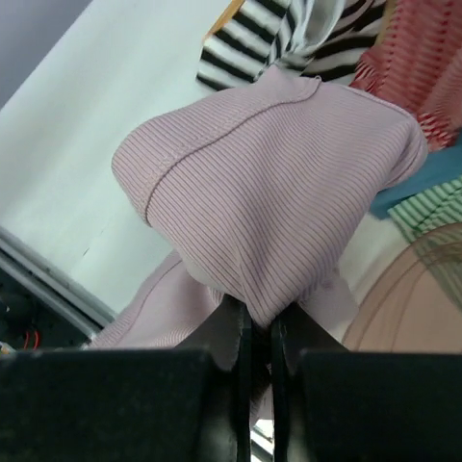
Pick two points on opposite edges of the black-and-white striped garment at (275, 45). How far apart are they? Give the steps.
True size ≈ 24.1 cm
Opposite edges: (203, 45), (372, 45)
Apparent size = 372 − 203 = 169 px
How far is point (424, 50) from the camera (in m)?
0.464
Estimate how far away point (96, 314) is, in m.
0.526
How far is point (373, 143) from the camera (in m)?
0.125
